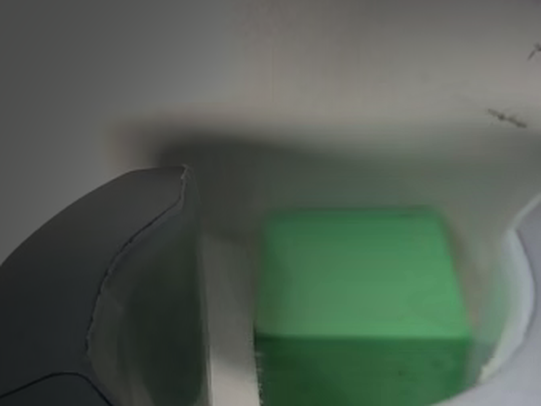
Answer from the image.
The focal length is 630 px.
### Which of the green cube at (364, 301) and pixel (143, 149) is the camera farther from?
Looks like pixel (143, 149).

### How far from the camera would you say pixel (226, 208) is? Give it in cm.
Looks like 15.1 centimeters.

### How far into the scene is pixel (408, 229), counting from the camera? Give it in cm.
Approximately 14.1 centimeters.

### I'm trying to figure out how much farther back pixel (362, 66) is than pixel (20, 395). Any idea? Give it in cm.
Roughly 5.9 centimeters farther from the camera.

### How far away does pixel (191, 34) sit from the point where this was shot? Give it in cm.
12.5 centimeters from the camera.

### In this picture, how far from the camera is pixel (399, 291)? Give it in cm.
12.3 centimeters from the camera.

